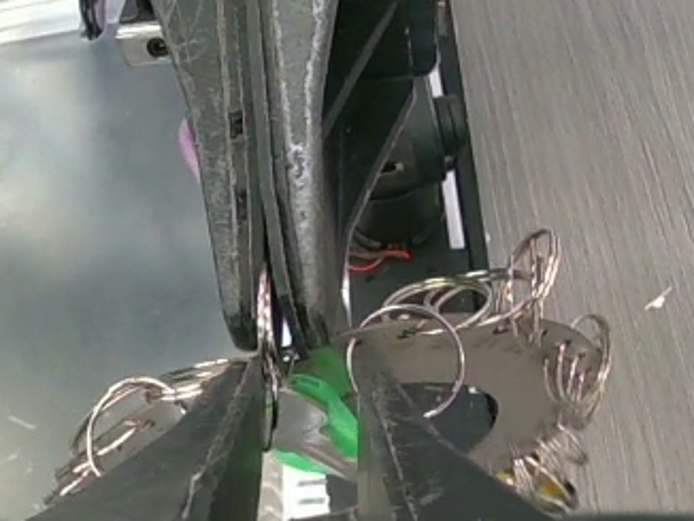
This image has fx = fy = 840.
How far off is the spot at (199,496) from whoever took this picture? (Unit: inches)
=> 3.4 in
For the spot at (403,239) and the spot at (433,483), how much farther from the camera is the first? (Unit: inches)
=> 18.0 in
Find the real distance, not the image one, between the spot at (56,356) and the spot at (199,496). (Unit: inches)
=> 20.5 in
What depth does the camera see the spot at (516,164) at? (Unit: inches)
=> 23.3 in
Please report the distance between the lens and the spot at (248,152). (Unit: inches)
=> 5.6 in
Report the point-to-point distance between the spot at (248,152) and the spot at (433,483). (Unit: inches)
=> 2.8 in
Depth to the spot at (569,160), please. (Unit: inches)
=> 23.1 in
